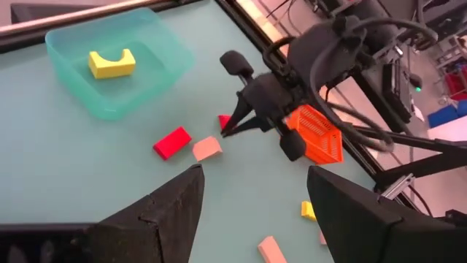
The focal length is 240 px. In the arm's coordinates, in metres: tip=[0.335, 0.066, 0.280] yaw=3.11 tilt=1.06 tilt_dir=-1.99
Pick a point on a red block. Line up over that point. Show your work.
Red block: at (174, 142)
Going straight down, the gripper lands at: (122, 249)
Error right in the picture ≈ 0.034 m
Error up in the picture ≈ 0.162 m
Picture right, in the arm's axes = (cos(yaw), sin(yaw)) = (cos(3.11), sin(3.11)) = (-1.000, 0.032)
Picture up, in the arm's axes = (-sin(yaw), cos(yaw)) = (-0.032, -1.000)
Move = error right · picture right + error up · picture up = 0.034 · (-1.000, 0.032) + 0.162 · (-0.032, -1.000) = (-0.039, -0.161) m
Goal = tip + move = (0.335, 0.066) + (-0.039, -0.161) = (0.296, -0.095) m
Length of the move = √((-0.039)² + (-0.161)²) = 0.166 m
Lined up to begin with (within 0.02 m)? 0.166 ≥ 0.02, so no
